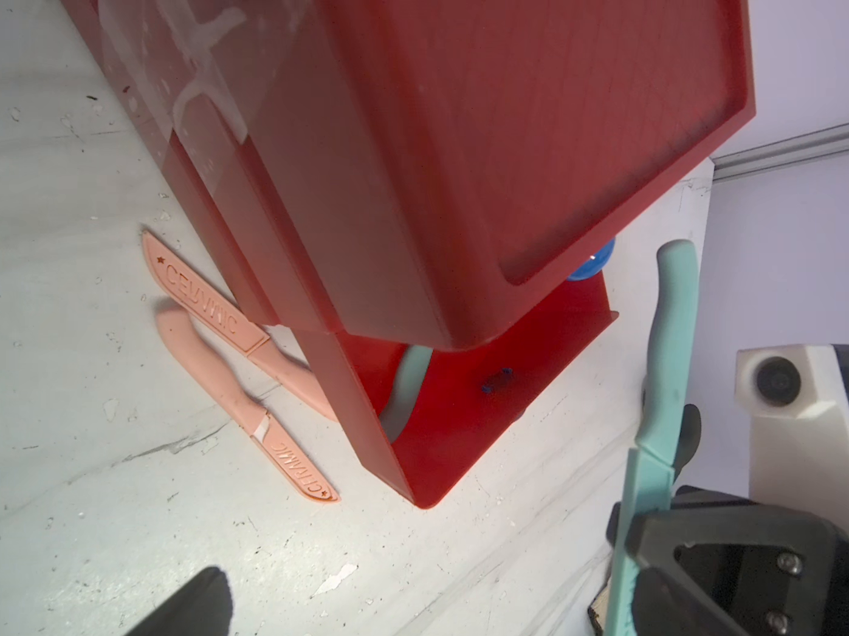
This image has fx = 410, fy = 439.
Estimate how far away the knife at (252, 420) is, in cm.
26.3
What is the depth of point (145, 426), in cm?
24.1
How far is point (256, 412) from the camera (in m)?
0.272
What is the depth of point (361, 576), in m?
0.338
